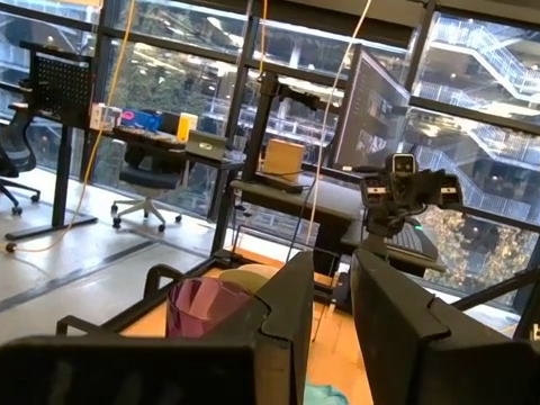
Can you see whether pixel (44, 254) or pixel (52, 159) is farther from the camera? Pixel (52, 159).
Let me know whether pixel (65, 213) is farther from the camera than 2 m. Yes or no? Yes.
Which object, pixel (120, 252) or pixel (97, 288), has more distance to the camera? Pixel (120, 252).
